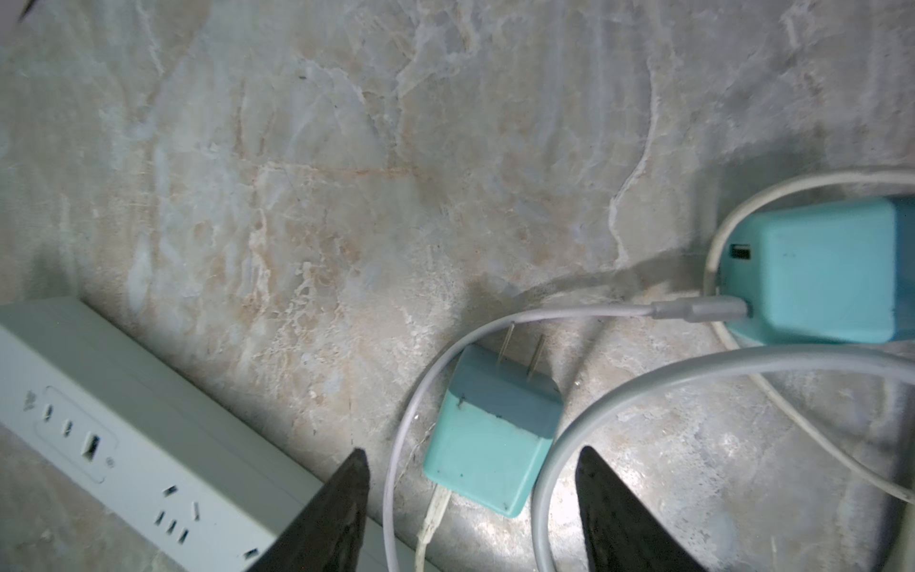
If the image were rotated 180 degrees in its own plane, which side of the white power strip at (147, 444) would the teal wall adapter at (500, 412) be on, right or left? Left
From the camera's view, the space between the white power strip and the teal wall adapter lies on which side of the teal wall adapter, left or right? Left
